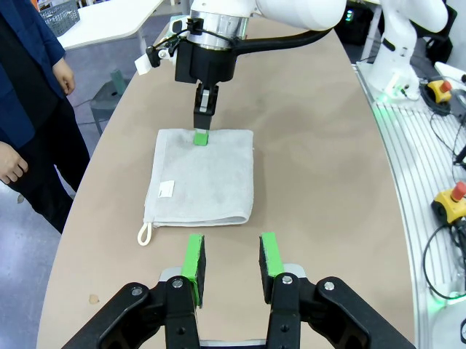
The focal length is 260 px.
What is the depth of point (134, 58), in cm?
235.2
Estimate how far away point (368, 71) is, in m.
0.827
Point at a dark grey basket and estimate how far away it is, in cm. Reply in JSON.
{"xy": [60, 17], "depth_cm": 91.5}
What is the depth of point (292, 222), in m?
0.403
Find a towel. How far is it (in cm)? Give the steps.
Pixel: (201, 187)
Edge pixels: (149, 187), (253, 187)
Size in pixels = 253 - 149 = 104 px
Physical size ≈ 17.4 cm
Distance = focal length * physical size / size in pixels = 260 * 17.4 / 104 = 43.5 cm
